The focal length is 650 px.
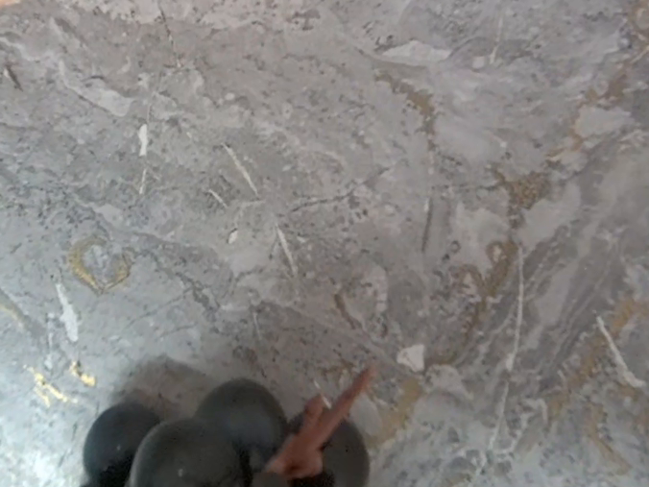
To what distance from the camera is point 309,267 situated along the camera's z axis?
0.15m

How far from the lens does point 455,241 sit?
15.5 centimetres

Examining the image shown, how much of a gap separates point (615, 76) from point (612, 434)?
0.07m

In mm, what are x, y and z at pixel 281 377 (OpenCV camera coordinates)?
(-11, 28, 155)

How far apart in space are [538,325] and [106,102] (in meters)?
0.11

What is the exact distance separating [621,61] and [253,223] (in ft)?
0.29

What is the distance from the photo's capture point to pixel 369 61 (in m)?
0.15

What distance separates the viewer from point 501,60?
151mm

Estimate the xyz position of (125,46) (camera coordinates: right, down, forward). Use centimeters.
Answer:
(-4.7, -4.3, 14.1)

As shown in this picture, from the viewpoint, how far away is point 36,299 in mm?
146

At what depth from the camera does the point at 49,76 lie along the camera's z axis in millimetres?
140

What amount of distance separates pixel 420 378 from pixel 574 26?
0.08m

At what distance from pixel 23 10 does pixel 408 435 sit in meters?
0.13

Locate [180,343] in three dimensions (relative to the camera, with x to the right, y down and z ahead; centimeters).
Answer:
(-3.4, 2.1, 15.1)

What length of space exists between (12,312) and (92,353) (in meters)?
0.02

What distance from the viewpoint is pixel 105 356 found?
15.0 centimetres

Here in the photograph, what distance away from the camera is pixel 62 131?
14.2cm

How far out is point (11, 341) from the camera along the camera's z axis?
0.482ft
